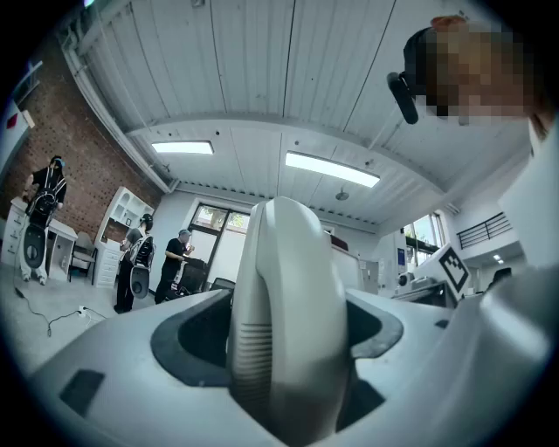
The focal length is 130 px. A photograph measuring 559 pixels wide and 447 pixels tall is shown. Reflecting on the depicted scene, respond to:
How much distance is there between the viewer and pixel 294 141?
5.211 feet

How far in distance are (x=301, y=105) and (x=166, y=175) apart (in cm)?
375.0

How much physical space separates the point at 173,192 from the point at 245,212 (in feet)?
7.405

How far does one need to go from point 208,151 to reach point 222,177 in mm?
1137

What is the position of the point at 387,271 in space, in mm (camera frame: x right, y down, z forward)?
(2614, 1184, 2645)

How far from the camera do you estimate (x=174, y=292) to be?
5.819 ft

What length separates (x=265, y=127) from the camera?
1.286m

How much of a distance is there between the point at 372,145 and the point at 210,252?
3573 millimetres

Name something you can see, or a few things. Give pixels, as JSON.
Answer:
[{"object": "handset", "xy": [288, 298]}]

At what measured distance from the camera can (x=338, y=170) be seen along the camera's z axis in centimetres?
142.5

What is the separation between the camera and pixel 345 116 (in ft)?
3.664

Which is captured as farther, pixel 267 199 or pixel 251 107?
pixel 267 199

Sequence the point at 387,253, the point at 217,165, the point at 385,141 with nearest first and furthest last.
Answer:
the point at 385,141 < the point at 217,165 < the point at 387,253

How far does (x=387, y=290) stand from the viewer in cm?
242.8

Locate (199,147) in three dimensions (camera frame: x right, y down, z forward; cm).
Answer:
(-110.1, -104.0, 146.2)

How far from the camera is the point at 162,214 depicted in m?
2.807

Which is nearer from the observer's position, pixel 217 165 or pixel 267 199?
pixel 217 165

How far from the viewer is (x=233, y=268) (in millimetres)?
2786
